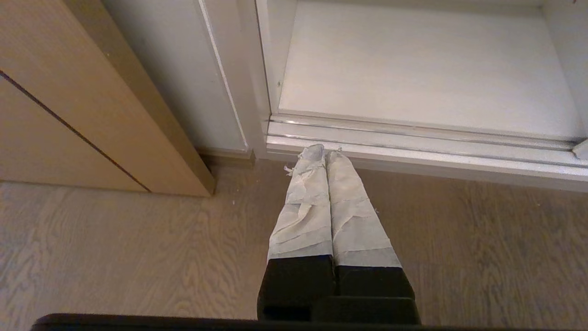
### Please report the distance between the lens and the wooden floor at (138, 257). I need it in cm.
71.1

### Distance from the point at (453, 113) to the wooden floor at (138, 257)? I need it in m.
0.878

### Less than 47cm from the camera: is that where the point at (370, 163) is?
no

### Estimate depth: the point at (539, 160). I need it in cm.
73.4

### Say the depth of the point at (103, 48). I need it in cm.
32.9

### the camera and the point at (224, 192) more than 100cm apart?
no

